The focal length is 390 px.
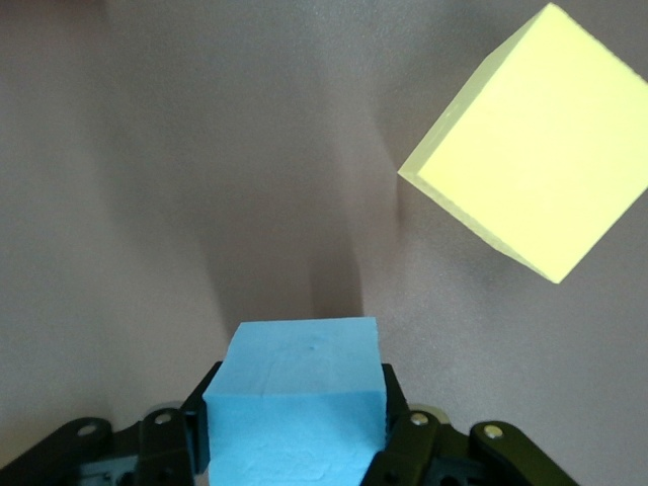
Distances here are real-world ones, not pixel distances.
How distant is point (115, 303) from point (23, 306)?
5.3 cm

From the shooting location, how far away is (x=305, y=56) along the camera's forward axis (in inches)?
6.92

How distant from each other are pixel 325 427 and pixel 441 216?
0.364 ft

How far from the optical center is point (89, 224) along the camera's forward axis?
19.9 centimetres

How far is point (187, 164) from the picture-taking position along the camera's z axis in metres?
0.189

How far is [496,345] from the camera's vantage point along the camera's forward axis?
19.8 centimetres

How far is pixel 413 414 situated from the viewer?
0.116 metres

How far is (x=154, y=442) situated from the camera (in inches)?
3.92

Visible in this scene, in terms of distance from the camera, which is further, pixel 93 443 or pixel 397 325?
pixel 397 325

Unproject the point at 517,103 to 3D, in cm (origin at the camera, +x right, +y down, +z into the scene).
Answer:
(5.8, -4.4, 11.9)

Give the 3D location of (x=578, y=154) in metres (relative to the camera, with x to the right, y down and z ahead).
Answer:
(0.078, -0.029, 0.121)

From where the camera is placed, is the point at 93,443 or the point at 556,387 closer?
the point at 93,443

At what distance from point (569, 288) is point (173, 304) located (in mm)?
199

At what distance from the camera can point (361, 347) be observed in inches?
5.69

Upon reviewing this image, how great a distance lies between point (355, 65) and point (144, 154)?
0.109m

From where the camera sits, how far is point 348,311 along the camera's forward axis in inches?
7.85

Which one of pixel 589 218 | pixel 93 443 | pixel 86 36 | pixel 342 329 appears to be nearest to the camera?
pixel 93 443
